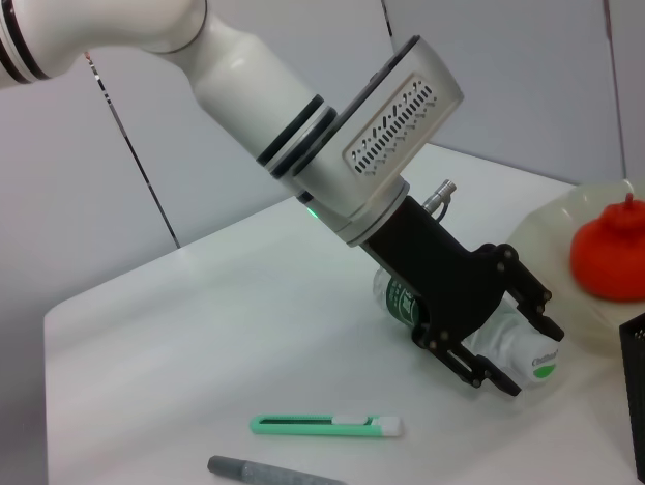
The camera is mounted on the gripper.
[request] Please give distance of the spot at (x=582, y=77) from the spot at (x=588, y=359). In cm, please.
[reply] About 29.8 centimetres
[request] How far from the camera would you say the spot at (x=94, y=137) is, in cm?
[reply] About 81.1 centimetres
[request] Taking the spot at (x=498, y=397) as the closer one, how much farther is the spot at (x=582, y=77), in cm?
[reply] About 16.5 centimetres
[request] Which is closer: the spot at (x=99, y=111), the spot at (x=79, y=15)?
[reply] The spot at (x=79, y=15)
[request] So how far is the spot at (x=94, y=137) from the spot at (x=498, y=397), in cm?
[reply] About 60.4 centimetres
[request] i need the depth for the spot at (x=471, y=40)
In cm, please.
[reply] About 74.9 centimetres
